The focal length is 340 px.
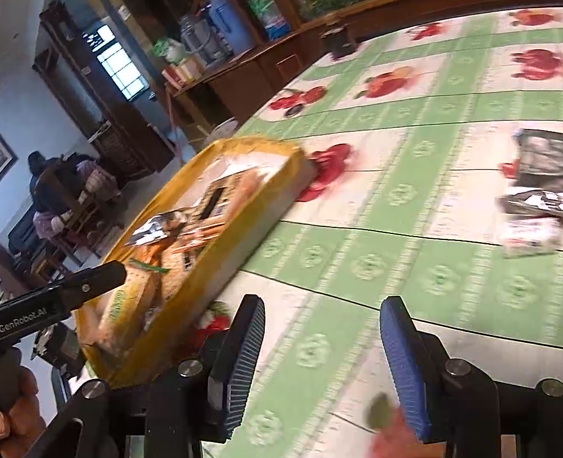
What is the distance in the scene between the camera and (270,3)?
1.317 m

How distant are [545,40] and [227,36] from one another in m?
1.623

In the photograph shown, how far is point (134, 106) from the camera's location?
3.519 metres

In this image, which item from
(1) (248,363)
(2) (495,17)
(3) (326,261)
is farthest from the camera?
(2) (495,17)

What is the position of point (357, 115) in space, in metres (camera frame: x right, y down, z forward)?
(0.091, -0.138, 0.383)

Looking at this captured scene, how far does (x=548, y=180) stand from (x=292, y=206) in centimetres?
22.4

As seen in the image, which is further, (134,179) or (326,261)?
(134,179)

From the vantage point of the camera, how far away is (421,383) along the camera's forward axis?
0.231 ft

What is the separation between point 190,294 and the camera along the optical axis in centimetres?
26.9

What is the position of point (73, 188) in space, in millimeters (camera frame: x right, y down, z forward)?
(-2069, -374, 2850)

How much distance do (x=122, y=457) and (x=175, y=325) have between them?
0.213m

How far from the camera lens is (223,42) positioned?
1.628 meters

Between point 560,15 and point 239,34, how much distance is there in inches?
61.22

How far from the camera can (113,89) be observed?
3.314 m

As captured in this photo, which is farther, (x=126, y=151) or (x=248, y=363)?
(x=126, y=151)

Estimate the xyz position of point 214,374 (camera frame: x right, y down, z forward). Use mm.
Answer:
(-18, 37, 81)

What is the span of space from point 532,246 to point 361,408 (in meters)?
0.127

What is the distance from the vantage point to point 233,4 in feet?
4.581

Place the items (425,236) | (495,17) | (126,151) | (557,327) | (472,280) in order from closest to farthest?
(557,327)
(472,280)
(425,236)
(495,17)
(126,151)

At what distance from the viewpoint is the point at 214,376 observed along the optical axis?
8.0 centimetres

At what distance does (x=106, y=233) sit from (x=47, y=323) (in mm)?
3533

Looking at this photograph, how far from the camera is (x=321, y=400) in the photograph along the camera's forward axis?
0.564ft

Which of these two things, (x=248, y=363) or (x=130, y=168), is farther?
(x=130, y=168)
